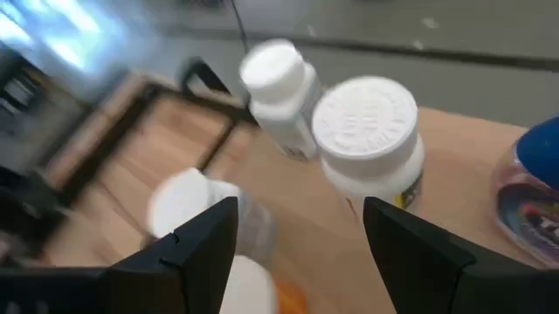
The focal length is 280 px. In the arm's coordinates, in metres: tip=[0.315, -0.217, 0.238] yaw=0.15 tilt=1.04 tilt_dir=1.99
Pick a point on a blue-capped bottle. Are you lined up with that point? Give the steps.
Blue-capped bottle: pixel (537, 178)
Spot straight below the gripper: (355, 266)
Offset right in the image ≈ 0.085 m
Offset up in the image ≈ 0.008 m
Image right, in the arm's axes = (cos(yaw), sin(yaw)) = (cos(0.15), sin(0.15)) = (0.989, 0.149)
Image up, in the arm's axes = (-sin(yaw), cos(yaw)) = (-0.149, 0.989)
Move = offset right × image right + offset up × image up = 0.085 × (0.989, 0.149) + 0.008 × (-0.149, 0.989) = (0.083, 0.021) m
Target = tip + move = (0.315, -0.217) + (0.083, 0.021) = (0.398, -0.196) m
Length of the move = √(0.083² + 0.021²) = 0.086 m
Lined up (within 0.02 m)? 0.086 ≥ 0.02, so no
